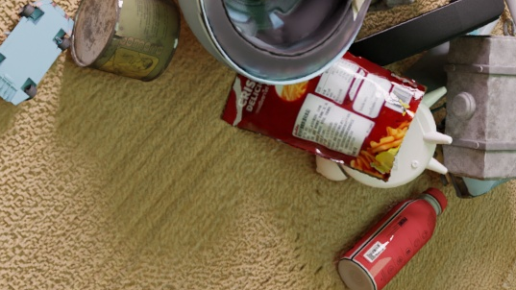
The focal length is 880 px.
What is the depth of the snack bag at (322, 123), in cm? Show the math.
Opposite edges: (237, 77), (404, 137)
Real span ≈ 20.3 cm
Apparent span = sqrt((404 - 237)^2 + (137 - 77)^2) = 177 px
Depth = focal length * real span / apparent span = 880 * 20.3 / 177 = 100.9 cm
